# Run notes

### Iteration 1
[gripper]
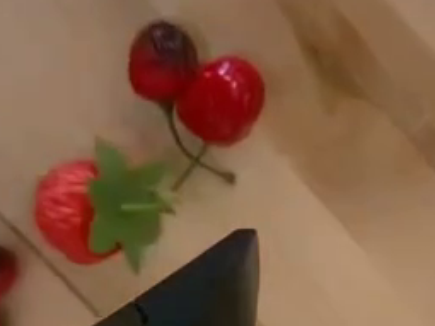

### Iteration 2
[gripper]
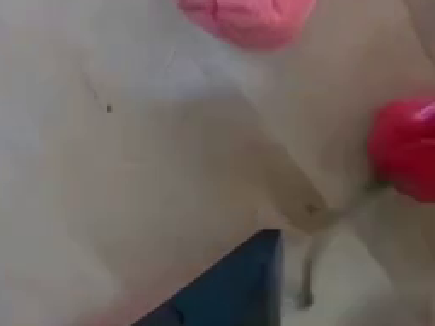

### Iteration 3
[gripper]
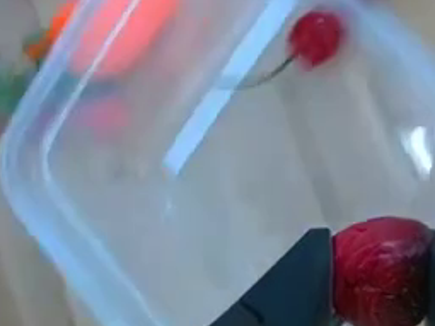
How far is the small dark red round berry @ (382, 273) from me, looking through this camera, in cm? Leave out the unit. 8.7
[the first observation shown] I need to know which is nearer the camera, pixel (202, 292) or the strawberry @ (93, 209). pixel (202, 292)
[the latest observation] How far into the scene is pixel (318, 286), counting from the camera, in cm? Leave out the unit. 7.8
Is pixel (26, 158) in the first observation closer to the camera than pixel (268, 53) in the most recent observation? Yes.
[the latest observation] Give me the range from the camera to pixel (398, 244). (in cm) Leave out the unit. 9.0
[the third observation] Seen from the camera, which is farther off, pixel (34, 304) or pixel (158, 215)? pixel (34, 304)
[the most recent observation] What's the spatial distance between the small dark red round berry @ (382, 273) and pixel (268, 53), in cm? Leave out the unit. 19.8
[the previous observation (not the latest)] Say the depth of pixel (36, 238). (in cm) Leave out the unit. 11.9
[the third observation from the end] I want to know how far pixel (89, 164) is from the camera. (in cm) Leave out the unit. 18.8
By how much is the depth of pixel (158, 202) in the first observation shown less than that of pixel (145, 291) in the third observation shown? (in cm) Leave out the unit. 13.4
